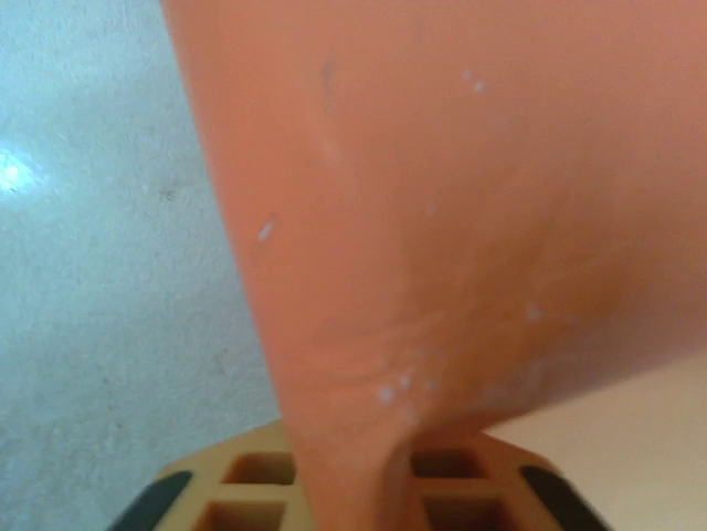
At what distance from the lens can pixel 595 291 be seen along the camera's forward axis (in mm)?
102

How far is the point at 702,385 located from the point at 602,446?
0.095ft

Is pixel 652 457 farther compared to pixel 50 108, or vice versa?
pixel 50 108

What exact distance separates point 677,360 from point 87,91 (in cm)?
17.3

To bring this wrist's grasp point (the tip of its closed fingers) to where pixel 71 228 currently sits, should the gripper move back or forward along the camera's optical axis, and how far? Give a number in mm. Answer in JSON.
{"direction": "forward", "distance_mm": 18}

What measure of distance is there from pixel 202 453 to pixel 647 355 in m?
0.10

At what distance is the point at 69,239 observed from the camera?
0.363 feet

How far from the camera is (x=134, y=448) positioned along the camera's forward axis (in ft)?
0.31

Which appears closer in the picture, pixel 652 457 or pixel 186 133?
pixel 652 457

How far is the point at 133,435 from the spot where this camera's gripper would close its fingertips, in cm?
5.0

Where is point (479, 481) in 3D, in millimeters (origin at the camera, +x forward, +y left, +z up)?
(61, -19, -31)

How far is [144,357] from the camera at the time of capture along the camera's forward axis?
10.1 cm

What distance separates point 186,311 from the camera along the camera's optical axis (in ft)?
0.34

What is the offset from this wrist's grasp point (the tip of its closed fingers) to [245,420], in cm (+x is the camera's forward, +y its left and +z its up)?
(0.3, 2.4, -0.1)

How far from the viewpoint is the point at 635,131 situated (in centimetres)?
11.7

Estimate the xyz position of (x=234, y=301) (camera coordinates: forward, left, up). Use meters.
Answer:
(0.105, 0.028, -0.009)

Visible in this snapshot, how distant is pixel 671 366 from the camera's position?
0.336 feet

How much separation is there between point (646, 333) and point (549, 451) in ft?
0.12

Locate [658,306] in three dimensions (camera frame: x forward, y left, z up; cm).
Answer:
(10.4, -7.5, -1.1)

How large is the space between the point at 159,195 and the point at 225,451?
72 millimetres

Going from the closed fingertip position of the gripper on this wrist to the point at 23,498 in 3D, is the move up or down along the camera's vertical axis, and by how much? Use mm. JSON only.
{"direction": "down", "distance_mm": 17}

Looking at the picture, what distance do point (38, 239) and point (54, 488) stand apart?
0.198 ft

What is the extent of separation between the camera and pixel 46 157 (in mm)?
118

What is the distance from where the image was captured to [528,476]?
0.201ft
